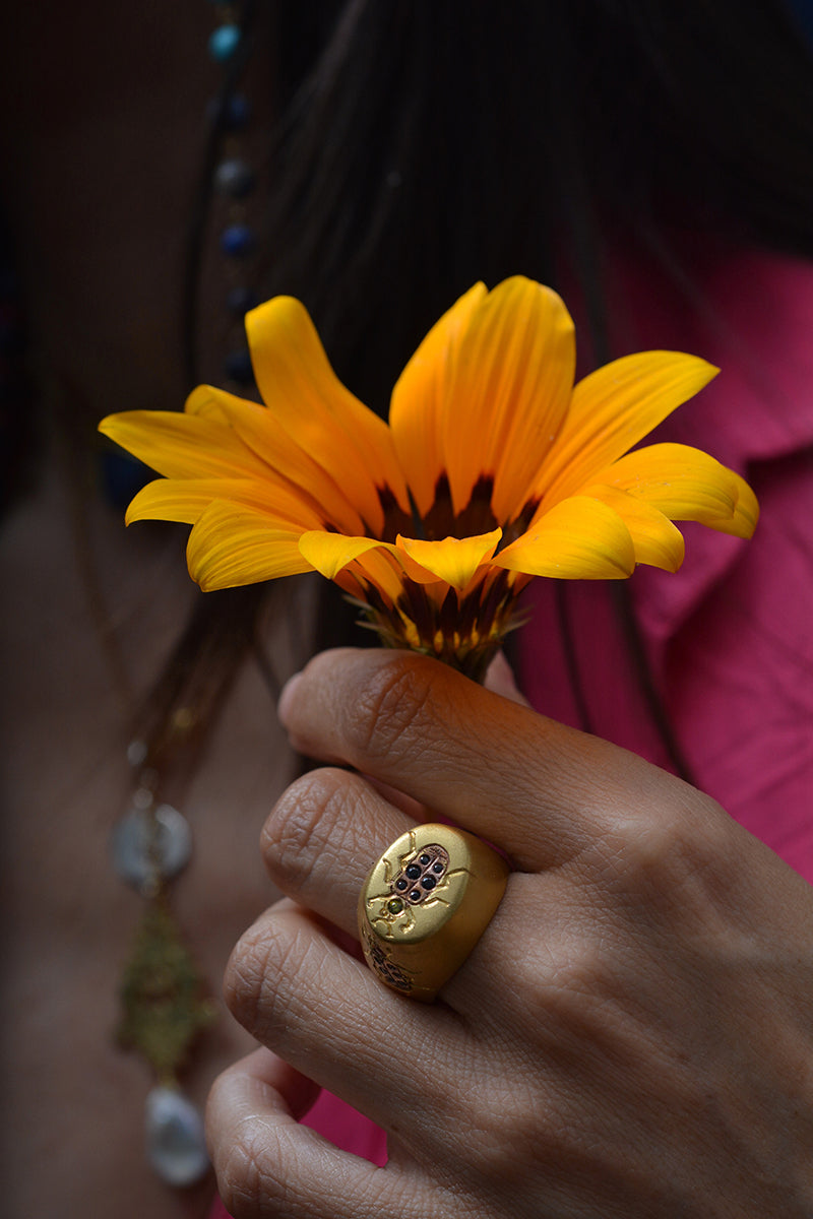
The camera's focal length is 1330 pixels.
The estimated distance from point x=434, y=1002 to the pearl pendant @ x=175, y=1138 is 144 mm.
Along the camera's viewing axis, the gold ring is 151 mm out.
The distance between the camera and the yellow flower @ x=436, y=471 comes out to 168 mm.
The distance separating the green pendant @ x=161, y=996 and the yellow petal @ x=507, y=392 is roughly 186 mm.
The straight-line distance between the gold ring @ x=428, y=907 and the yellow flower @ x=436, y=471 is 54 mm.
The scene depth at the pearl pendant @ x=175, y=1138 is 280 mm.
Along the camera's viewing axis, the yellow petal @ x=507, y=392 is 161 mm out.
